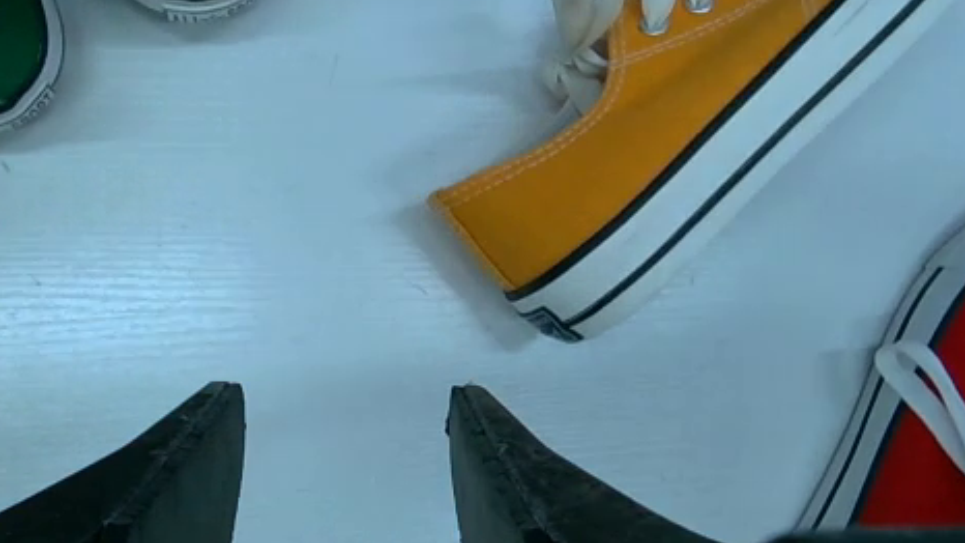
Judging by the photo, is the orange shoe at pixel [705, 71] left of the gripper fingertips or right of them? -> right
Would a person carrying the red shoe at pixel [934, 452] over to the orange shoe at pixel [705, 71] have to move it toward the right or the left side of the photo? -> left
Which direction in the image, down or up, should the orange shoe at pixel [705, 71] be moved toward the red shoe at pixel [934, 452]? -> down
